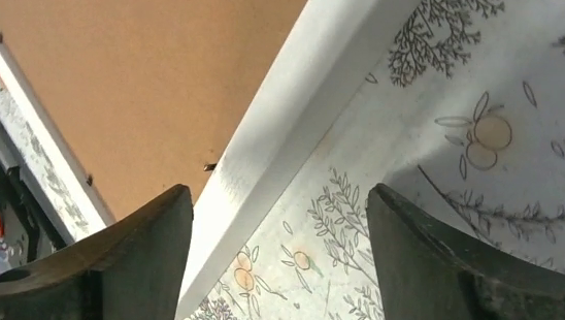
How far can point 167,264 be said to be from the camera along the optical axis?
0.392 feet

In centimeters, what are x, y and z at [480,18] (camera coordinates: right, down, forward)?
(5.3, -3.8, 11.7)

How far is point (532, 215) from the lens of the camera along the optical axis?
0.122 m

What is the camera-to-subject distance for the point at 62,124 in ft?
0.854

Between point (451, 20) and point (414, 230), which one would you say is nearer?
point (414, 230)

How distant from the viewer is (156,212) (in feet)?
0.379

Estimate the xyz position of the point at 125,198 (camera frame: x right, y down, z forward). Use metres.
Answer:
(-0.082, 0.020, 0.232)

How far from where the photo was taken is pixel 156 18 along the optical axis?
0.595ft

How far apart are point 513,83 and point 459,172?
0.030m

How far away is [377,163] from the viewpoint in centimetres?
15.0

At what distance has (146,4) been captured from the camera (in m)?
0.183

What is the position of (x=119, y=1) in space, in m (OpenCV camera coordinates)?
(-0.073, -0.071, 0.195)

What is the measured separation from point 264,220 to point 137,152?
71 mm

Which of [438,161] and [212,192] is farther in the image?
[212,192]

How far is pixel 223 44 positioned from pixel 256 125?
0.034m

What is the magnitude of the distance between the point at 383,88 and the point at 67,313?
109 millimetres

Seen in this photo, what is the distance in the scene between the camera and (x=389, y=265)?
12.1 cm

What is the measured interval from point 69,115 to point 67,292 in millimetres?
210

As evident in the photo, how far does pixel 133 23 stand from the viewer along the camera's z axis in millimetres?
192

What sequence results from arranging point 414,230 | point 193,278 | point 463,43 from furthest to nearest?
point 193,278, point 463,43, point 414,230

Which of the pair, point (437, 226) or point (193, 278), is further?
point (193, 278)

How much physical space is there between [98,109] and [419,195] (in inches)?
6.59

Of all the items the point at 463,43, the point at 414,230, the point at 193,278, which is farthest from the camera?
the point at 193,278
